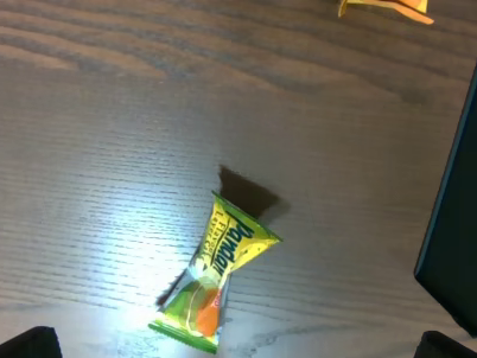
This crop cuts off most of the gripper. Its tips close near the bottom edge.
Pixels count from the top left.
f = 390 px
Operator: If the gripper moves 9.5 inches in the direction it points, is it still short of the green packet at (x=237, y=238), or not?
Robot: Nope.
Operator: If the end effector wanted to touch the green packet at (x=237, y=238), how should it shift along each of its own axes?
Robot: You'd move 0.1 inches right, 2.1 inches down and 5.9 inches forward.
